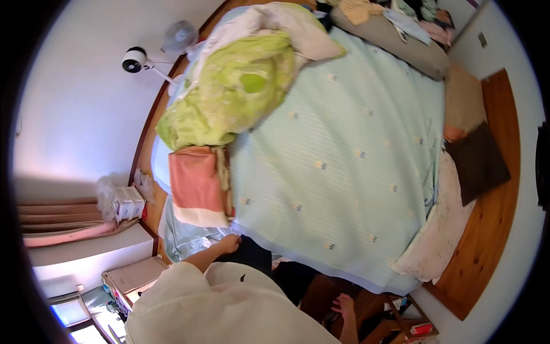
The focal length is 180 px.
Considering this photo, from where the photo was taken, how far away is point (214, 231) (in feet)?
4.32

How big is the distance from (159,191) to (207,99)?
4.710 ft

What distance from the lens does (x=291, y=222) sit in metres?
0.77

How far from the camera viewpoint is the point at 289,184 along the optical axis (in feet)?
2.56

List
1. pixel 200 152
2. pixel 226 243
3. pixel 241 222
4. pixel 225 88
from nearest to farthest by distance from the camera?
pixel 226 243
pixel 225 88
pixel 200 152
pixel 241 222

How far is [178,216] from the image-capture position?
815mm

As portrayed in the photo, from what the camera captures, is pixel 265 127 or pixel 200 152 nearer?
pixel 200 152

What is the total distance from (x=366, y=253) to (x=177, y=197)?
99.4 cm

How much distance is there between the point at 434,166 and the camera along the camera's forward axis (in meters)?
0.67

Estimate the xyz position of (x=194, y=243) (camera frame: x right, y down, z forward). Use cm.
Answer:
(-82.3, 71.7, 139.3)

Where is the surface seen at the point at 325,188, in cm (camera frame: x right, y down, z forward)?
(19.4, 9.5, 76.7)

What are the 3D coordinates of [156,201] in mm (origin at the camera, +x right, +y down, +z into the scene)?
(-1390, 381, 1551)

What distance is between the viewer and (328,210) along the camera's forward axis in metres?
0.75

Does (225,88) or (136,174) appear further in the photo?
(136,174)

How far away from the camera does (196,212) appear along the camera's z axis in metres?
0.76

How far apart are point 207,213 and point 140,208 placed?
1.59m

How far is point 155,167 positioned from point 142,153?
1198mm

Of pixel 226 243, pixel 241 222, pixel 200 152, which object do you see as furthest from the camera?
pixel 241 222

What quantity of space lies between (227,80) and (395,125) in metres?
0.80

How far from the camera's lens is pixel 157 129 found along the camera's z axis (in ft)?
3.20

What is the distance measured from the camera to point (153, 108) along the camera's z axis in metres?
1.66

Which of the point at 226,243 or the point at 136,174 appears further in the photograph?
the point at 136,174

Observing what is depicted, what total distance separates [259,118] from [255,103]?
0.291 feet
